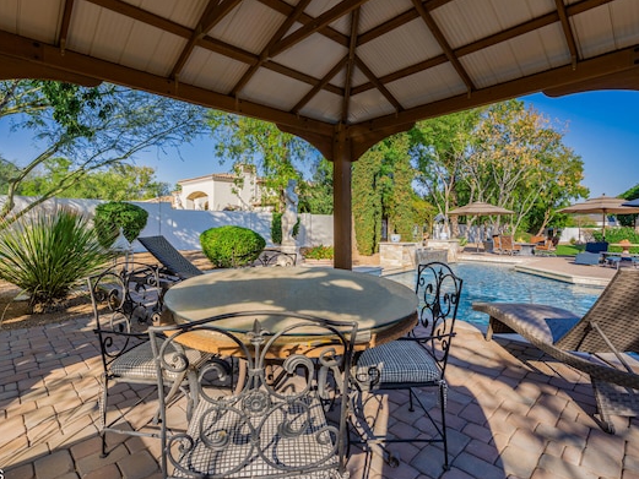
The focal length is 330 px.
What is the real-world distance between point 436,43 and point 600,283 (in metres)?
6.94

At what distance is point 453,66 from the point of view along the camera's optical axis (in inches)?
146

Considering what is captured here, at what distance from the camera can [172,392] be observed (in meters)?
1.40

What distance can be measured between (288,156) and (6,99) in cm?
766

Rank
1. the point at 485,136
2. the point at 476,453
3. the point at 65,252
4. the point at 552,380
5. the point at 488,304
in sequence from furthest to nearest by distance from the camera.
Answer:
the point at 485,136, the point at 65,252, the point at 488,304, the point at 552,380, the point at 476,453

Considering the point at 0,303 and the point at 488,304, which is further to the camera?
the point at 0,303

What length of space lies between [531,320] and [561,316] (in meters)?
0.36

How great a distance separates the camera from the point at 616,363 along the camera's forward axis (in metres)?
2.77

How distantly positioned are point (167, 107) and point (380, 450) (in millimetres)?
9916

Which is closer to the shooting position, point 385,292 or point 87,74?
point 385,292

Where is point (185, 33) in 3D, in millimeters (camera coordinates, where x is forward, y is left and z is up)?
(3135, 1295, 1992)

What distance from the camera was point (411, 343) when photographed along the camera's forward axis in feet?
7.08

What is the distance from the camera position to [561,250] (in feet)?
59.5

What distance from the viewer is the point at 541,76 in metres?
3.43

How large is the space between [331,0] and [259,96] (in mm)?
1449

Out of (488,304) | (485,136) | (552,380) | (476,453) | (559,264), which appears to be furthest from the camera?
(485,136)

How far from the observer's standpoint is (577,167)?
55.6 ft

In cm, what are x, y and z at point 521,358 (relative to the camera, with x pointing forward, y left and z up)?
(302, -181, -106)

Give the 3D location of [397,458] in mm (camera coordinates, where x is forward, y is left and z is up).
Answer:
(1766, -412, -1159)

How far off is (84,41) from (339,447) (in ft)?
12.3

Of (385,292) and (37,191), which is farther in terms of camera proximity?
(37,191)

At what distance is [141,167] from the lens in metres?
25.6

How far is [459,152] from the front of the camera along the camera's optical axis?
1716 centimetres
